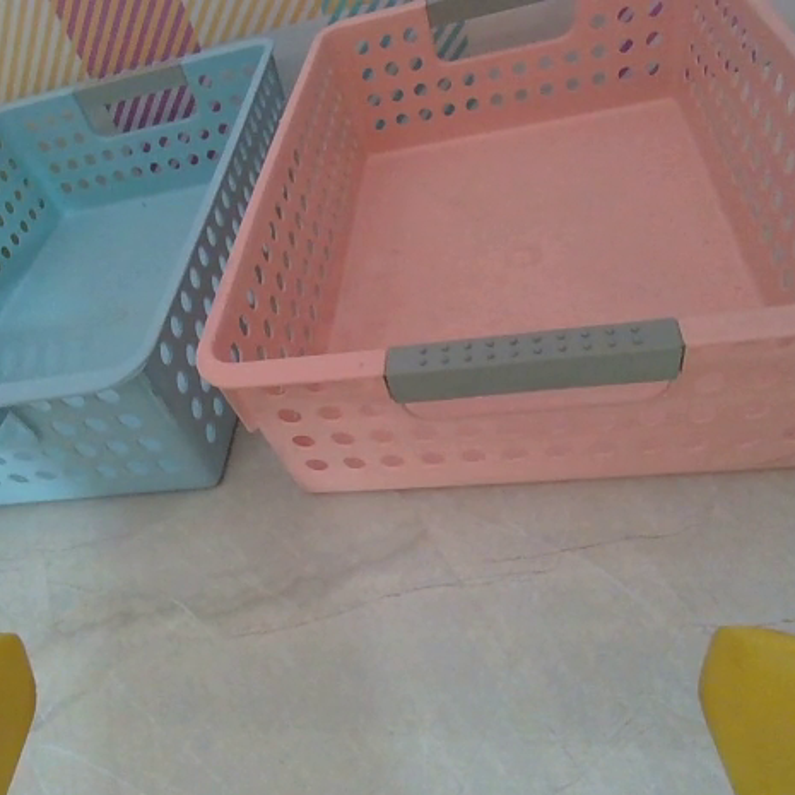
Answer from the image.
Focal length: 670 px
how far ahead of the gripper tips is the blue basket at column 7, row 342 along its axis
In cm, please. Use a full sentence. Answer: In the gripper's forward direction, the gap from the tips to the blue basket at column 7, row 342 measures 31.6 cm.
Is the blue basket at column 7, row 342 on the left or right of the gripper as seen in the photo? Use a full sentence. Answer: With the gripper as reference, the blue basket at column 7, row 342 sits to the left.
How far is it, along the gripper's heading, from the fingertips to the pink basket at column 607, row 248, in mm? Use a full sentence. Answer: Along the gripper's pointing direction, the pink basket at column 607, row 248 lies ahead of the fingertips by 257 mm.
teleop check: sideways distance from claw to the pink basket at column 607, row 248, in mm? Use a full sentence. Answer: Relative to the jaws, the side-to-side position of the pink basket at column 607, row 248 is 119 mm right.
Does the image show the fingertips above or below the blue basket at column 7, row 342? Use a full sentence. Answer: In the image, the fingertips are below the blue basket at column 7, row 342.
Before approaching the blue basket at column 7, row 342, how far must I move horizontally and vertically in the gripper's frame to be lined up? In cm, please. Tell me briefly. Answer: It's 21.5 cm left and 6.9 cm down.
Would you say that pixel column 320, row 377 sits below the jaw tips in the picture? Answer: No.
